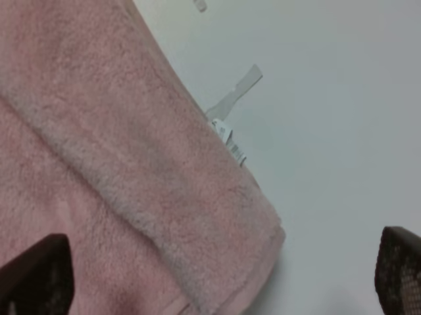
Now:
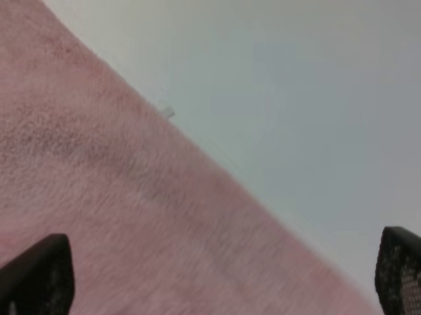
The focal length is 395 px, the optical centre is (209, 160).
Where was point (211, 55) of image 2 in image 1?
out of view
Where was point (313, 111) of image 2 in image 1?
out of view
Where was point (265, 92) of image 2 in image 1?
out of view
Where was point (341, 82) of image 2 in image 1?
out of view
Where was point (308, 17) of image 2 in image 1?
out of view
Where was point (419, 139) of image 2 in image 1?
out of view
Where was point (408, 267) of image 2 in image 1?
on the gripper
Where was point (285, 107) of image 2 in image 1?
out of view
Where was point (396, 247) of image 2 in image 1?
on the gripper
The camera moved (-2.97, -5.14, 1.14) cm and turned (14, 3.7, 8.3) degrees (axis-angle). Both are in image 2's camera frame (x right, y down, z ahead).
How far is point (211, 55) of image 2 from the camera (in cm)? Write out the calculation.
Match in image 1: out of view, so can't triangulate
Estimated depth ~ 23.6 cm
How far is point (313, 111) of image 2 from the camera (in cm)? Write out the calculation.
Match in image 1: out of view, so can't triangulate
Estimated depth ~ 23.9 cm
